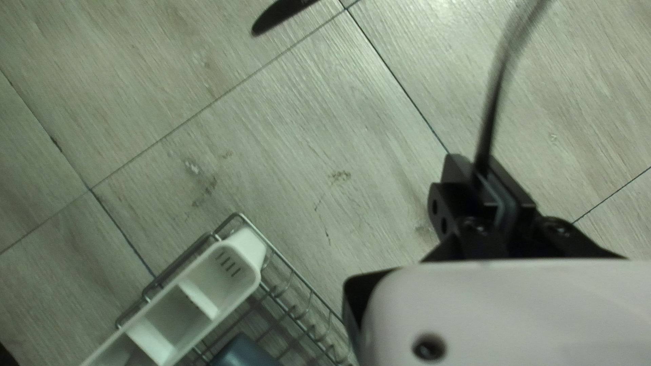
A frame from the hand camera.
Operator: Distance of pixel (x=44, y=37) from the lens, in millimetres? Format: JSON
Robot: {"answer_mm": 351}
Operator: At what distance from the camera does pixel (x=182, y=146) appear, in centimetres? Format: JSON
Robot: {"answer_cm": 35.6}
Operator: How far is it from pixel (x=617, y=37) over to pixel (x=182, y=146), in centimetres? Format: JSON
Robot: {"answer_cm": 44.5}
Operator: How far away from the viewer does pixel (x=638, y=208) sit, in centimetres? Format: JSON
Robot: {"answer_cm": 36.8}
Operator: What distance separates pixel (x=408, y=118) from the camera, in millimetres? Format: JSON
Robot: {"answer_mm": 361}
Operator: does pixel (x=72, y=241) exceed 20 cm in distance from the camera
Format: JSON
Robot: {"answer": true}
